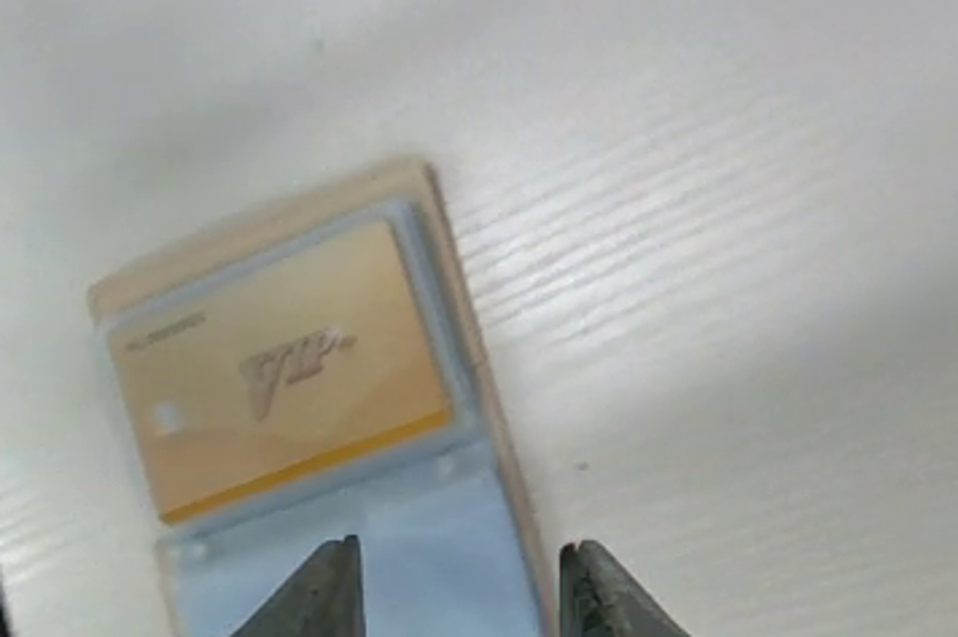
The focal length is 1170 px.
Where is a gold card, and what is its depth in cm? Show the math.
Pixel: (281, 380)
Opposite edges: (241, 277), (312, 471)
Size in pixels = √((312 − 241)² + (471 − 277)²) = 207 px
Physical size ≈ 5.3 cm
Depth = focal length × physical size / size in pixels = 1170 × 5.3 / 207 = 30.0 cm
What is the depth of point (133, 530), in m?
0.317
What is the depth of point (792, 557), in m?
0.261
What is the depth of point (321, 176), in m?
0.308
